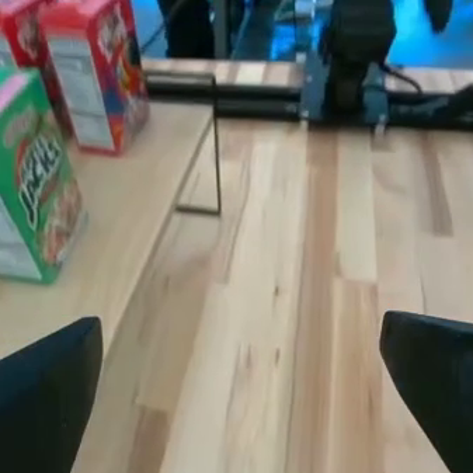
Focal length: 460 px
- My hand camera: how far up or down to the red box at [86, 25] from my aim, in cm?
- Up 10.0 centimeters
- How far does the hand need to go straight ahead to be even with the red box at [86, 25], in cm?
- About 25.6 centimeters
- Right or left: which way to slide the gripper toward the red box at [86, 25]?
- Left
